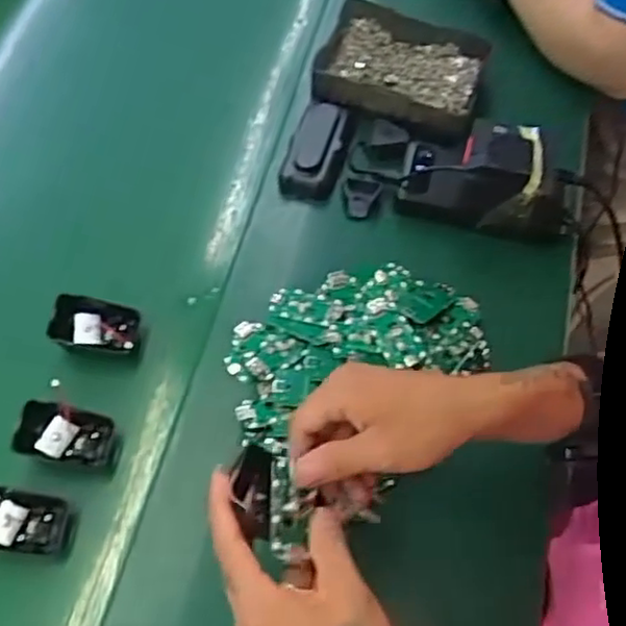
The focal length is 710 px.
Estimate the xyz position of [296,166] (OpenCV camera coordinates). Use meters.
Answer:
(-0.015, -0.137, 0.658)

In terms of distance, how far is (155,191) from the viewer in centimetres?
146.3

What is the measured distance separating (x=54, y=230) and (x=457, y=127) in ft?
2.84

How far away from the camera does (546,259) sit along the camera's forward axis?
2.232 ft

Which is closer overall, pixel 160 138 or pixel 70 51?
pixel 70 51

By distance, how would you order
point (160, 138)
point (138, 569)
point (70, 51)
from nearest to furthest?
1. point (138, 569)
2. point (70, 51)
3. point (160, 138)

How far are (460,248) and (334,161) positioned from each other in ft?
0.48

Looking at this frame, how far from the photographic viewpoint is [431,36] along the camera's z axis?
2.467 feet

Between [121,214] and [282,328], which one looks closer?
[282,328]

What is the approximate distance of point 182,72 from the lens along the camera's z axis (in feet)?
4.37

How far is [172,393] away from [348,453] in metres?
0.21

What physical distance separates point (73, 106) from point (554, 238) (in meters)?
0.88

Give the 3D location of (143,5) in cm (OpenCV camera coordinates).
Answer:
(-27.8, -50.4, 116.1)

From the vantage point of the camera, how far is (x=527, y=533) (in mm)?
555

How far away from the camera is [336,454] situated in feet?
1.41

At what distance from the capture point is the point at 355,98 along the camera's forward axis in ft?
2.30

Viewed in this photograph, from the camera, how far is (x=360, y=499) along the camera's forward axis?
0.45 m

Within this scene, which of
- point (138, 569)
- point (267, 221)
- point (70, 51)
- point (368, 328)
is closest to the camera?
point (138, 569)

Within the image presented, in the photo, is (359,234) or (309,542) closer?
(309,542)

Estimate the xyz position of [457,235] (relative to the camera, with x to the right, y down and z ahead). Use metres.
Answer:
(0.138, -0.074, 0.675)

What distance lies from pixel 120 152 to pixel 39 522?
3.164 feet

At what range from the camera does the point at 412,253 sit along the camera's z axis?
691 millimetres

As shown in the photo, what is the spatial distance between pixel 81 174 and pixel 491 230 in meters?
0.90
